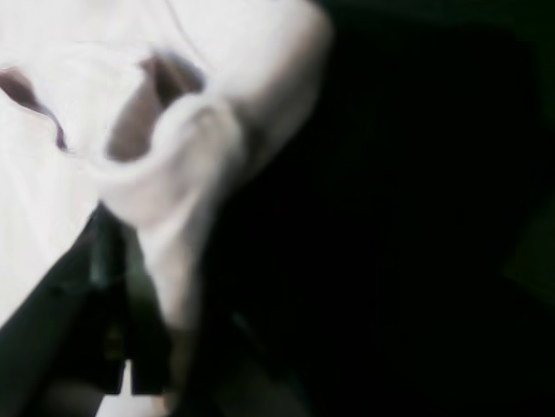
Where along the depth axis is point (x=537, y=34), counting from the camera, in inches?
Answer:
3.7
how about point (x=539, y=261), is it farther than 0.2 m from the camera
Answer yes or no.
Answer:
no
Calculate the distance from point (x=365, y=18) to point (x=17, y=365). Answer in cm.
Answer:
9.2
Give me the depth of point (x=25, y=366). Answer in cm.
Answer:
6.0
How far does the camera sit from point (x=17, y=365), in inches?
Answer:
2.4
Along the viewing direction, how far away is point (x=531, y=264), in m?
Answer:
0.096
